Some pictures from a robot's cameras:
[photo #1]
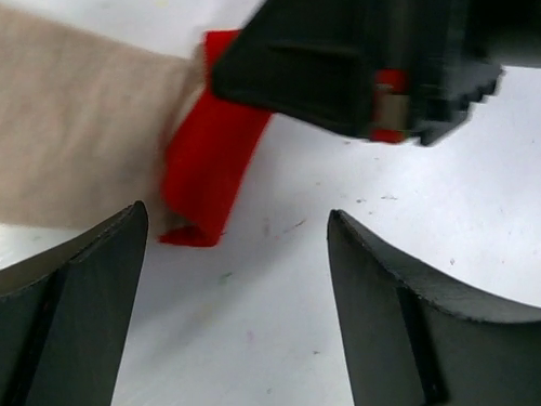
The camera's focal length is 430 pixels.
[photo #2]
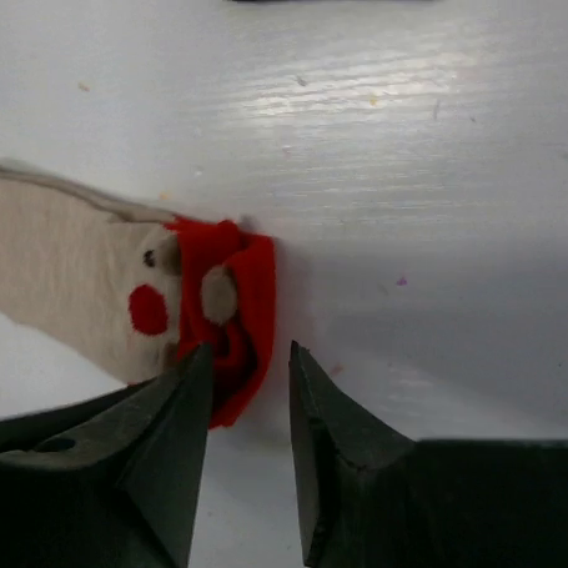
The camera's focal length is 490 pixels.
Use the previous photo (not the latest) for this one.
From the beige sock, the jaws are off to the right as seen in the photo.
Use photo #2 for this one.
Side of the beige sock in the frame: left.
